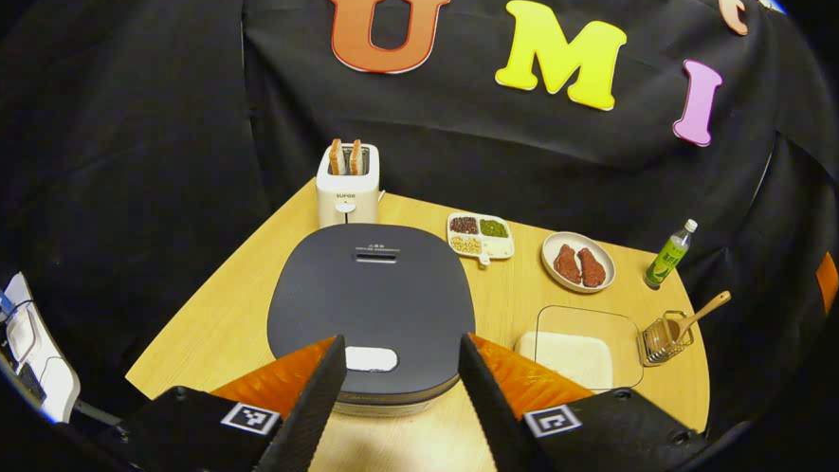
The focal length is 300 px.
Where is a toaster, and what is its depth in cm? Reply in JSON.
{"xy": [347, 190], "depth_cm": 54.2}
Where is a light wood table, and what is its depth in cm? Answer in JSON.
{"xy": [231, 322], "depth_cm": 43.0}
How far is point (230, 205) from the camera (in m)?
0.927
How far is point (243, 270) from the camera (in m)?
0.537
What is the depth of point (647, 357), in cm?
36.8
